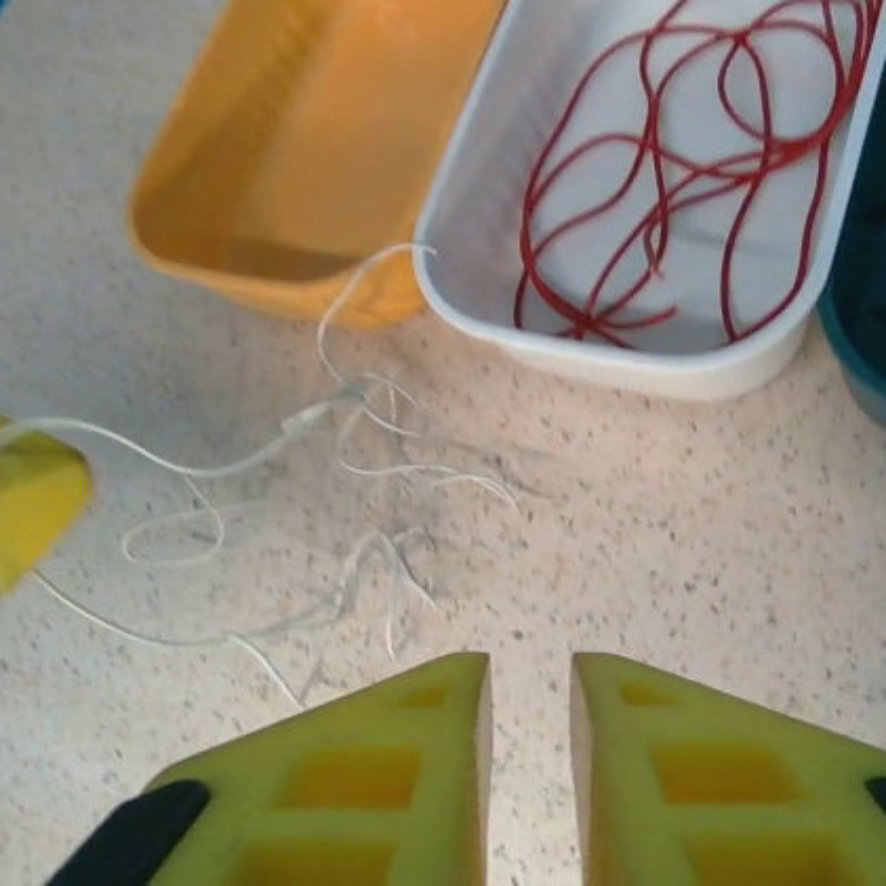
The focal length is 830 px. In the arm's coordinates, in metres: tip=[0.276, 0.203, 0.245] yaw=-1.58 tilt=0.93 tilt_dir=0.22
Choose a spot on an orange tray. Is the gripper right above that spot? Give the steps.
Orange tray: at (293, 158)
Spot straight below the gripper: (716, 750)
Offset right in the image ~ -0.200 m
Offset up in the image ~ 0.307 m
Image right, in the arm's axes = (cos(yaw), sin(yaw)) = (cos(-1.58), sin(-1.58)) = (-0.009, -1.000)
Image up, in the arm's axes = (-sin(yaw), cos(yaw)) = (1.000, -0.009)
Move = offset right * image right + offset up * image up = -0.200 * (-0.009, -1.000) + 0.307 * (1.000, -0.009) = (0.309, 0.197) m
Target = tip + move = (0.276, 0.203) + (0.309, 0.197) = (0.585, 0.400) m
Distance to move = sqrt(0.309**2 + 0.197**2) = 0.366 m
Lined up (within 0.02 m)? 0.366 >= 0.02, so no
